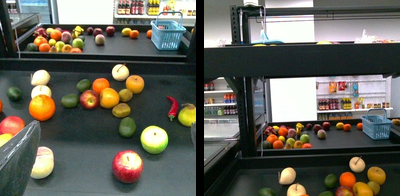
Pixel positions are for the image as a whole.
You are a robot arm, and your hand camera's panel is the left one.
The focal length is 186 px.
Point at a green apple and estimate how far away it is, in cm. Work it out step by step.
Pixel: (154, 139)
Edge pixels: (141, 133), (166, 146)
Apparent size = sqrt((166 - 141)^2 + (146 - 133)^2) = 28 px
Physical size: about 8.6 cm
Distance = focal length * physical size / apparent size = 186 * 8.6 / 28 = 57.1 cm
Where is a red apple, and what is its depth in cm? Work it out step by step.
Pixel: (127, 165)
Edge pixels: (121, 182), (133, 151)
Apparent size = sqrt((133 - 121)^2 + (182 - 151)^2) = 33 px
Physical size: about 8.7 cm
Distance = focal length * physical size / apparent size = 186 * 8.7 / 33 = 49.0 cm
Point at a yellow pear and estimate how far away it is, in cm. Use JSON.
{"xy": [188, 114], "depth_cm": 68.1}
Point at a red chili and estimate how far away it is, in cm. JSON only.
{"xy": [173, 106], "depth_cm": 76.4}
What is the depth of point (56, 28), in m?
1.921
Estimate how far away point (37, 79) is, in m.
0.887
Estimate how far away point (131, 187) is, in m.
0.493
